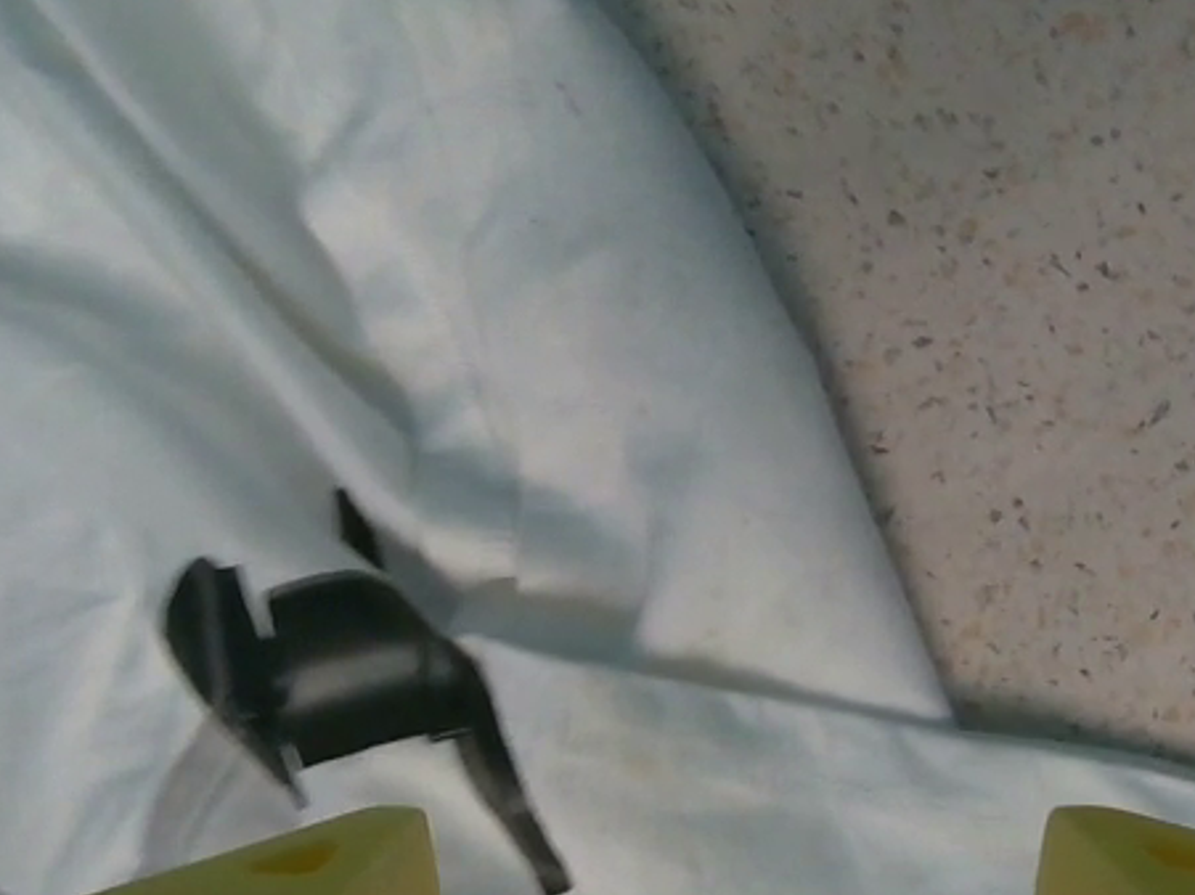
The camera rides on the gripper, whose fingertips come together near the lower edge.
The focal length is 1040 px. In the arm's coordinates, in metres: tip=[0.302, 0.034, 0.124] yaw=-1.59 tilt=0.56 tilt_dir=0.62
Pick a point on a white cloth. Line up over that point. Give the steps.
White cloth: at (663, 888)
Where the gripper would land: (941, 640)
Error right in the picture ≈ -0.060 m
Error up in the picture ≈ -0.057 m
Picture right, in the arm's axes = (cos(yaw), sin(yaw)) = (cos(-1.59), sin(-1.59)) = (-0.019, -1.000)
Picture up, in the arm's axes = (-sin(yaw), cos(yaw)) = (1.000, -0.019)
Move = error right × picture right + error up × picture up = -0.060 × (-0.019, -1.000) + (-0.057) × (1.000, -0.019) = (-0.056, 0.061) m
New position = tip + move = (0.302, 0.034) + (-0.056, 0.061) = (0.246, 0.095) m
Distance to move = √((-0.056)² + 0.061²) = 0.083 m
Already lined up (within 0.02 m)? 0.083 ≥ 0.02, so no
